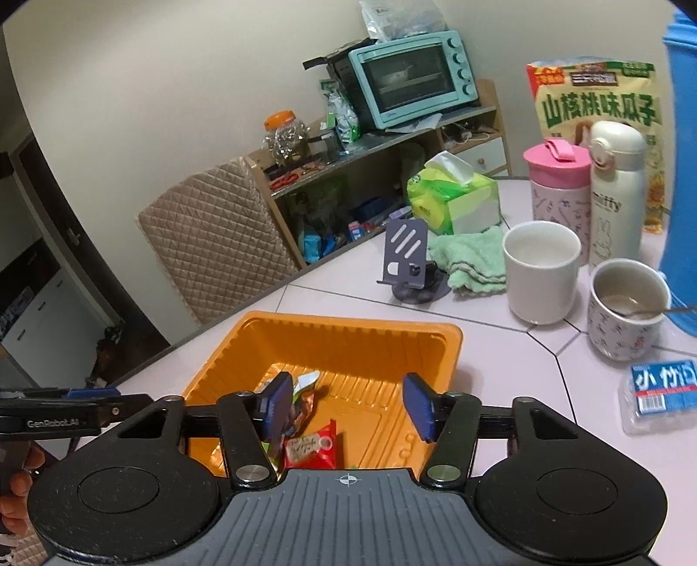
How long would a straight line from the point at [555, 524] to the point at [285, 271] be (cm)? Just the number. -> 115.9
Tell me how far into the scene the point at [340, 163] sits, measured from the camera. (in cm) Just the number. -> 90.9
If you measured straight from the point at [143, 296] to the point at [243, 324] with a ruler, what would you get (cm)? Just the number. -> 118.9
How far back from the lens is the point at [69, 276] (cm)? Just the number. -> 221.5
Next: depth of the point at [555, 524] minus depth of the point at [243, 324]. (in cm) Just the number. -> -36.2
